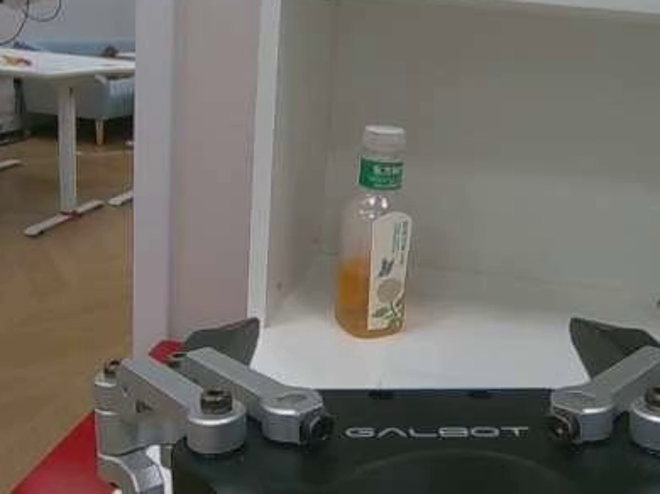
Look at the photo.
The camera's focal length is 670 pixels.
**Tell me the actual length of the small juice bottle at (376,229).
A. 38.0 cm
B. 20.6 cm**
B

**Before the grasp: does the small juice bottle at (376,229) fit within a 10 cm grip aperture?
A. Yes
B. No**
A

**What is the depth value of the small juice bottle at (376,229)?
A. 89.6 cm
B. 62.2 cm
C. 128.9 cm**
B

